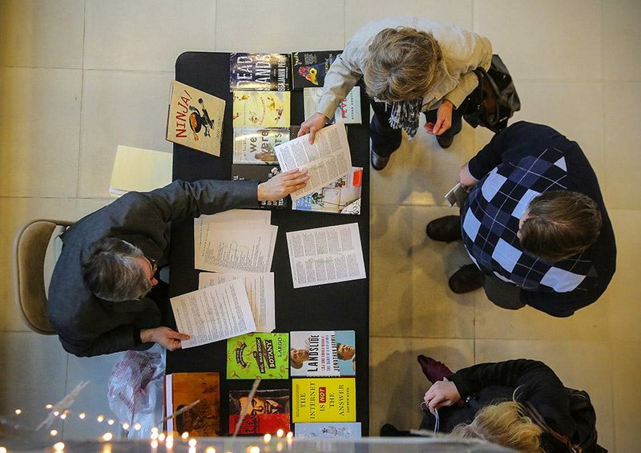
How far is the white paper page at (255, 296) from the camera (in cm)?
193.2
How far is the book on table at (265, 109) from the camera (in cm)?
198.2
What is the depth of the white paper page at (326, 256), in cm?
193.7
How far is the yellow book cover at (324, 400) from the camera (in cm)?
190.9
